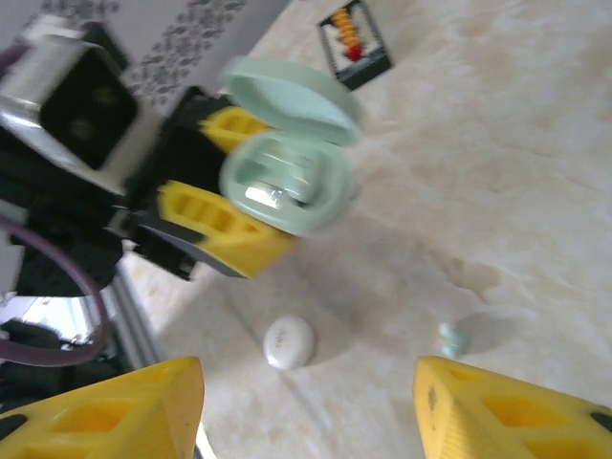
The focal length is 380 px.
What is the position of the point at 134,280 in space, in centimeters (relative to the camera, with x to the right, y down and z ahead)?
(-24.7, 6.8, 53.8)

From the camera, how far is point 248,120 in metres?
0.186

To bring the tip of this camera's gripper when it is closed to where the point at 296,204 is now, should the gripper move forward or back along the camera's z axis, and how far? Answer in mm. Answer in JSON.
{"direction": "forward", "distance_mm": 51}

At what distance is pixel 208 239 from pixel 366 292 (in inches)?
8.18

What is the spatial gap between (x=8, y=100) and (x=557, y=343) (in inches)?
12.74

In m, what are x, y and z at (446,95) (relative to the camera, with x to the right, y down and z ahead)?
(0.142, -0.140, 0.379)

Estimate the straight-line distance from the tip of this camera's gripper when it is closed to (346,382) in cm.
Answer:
24.0

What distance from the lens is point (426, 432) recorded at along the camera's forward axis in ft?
0.282

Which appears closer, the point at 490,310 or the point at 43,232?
the point at 43,232

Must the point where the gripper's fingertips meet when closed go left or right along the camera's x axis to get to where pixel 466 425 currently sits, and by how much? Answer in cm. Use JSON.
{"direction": "right", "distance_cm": 2.7}

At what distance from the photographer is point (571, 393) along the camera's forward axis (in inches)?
9.24

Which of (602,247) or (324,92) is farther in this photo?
(602,247)

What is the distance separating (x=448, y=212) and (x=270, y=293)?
19.4 cm

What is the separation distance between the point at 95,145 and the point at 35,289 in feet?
0.541

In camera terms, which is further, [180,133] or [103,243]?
[103,243]

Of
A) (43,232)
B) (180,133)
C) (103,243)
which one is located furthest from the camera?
(103,243)

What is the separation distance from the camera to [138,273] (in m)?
0.540

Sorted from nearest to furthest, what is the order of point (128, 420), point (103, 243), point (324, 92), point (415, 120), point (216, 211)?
point (128, 420) < point (324, 92) < point (216, 211) < point (103, 243) < point (415, 120)

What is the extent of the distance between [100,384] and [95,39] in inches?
5.93

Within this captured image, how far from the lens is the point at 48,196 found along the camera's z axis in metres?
0.235

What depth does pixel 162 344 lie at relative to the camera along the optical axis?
45.2cm

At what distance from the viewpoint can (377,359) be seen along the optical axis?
30.8cm

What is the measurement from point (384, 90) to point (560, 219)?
23.6 centimetres

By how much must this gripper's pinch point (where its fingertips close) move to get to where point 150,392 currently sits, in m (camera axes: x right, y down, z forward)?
(-0.030, -0.005, -0.022)

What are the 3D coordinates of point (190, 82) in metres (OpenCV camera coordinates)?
(-0.200, -0.261, 0.648)

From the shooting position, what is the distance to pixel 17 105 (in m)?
0.137

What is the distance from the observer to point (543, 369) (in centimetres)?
24.7
